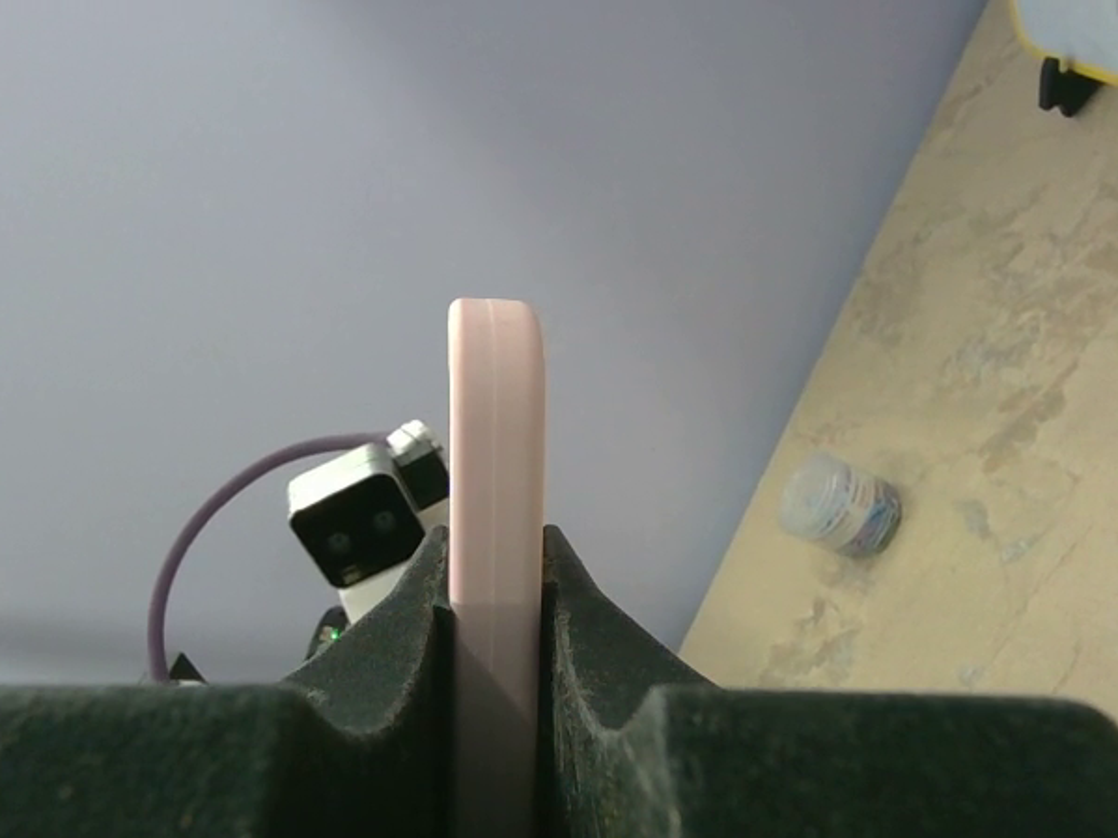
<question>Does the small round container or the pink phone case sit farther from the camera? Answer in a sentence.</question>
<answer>Seen from the camera, of the small round container and the pink phone case the further one is the small round container.</answer>
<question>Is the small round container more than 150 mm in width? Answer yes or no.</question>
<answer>No.</answer>
